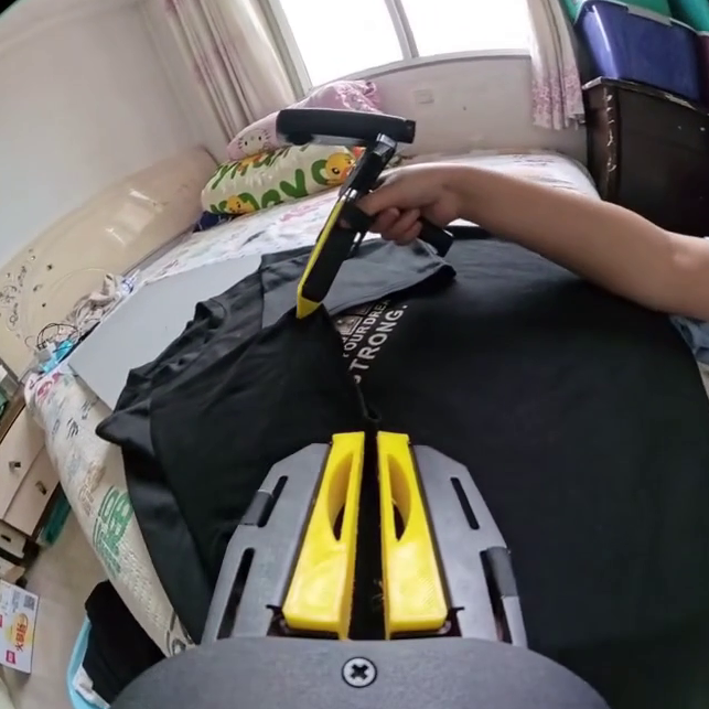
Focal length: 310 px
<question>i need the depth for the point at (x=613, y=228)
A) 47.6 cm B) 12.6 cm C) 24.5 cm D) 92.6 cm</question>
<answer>C</answer>
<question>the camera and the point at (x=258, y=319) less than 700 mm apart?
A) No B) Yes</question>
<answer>B</answer>
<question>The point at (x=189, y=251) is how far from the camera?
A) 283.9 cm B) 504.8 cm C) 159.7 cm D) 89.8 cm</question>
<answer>C</answer>
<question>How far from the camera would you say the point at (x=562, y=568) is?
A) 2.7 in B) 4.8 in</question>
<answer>B</answer>
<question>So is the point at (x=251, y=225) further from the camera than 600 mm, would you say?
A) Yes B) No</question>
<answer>A</answer>
